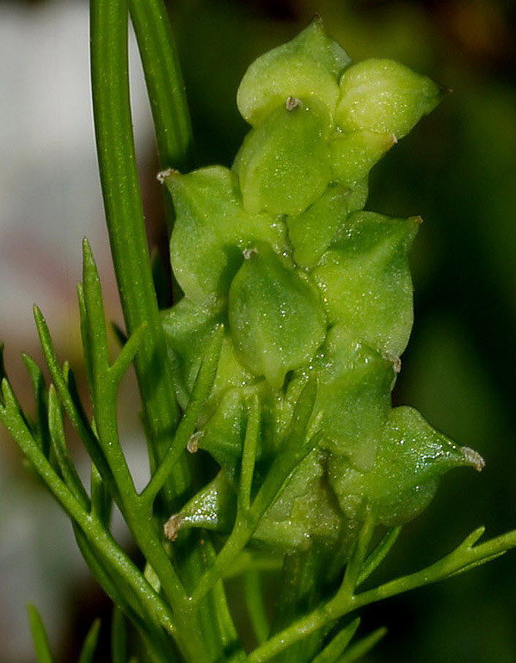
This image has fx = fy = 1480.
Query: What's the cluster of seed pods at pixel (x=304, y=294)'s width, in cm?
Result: 0.9 centimetres
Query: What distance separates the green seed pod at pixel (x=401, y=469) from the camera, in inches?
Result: 2.1 inches
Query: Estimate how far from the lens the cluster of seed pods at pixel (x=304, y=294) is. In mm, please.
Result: 51 millimetres
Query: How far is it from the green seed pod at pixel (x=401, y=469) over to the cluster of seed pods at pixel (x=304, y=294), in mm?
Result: 8 millimetres
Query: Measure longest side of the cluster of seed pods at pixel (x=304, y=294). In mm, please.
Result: 18 millimetres
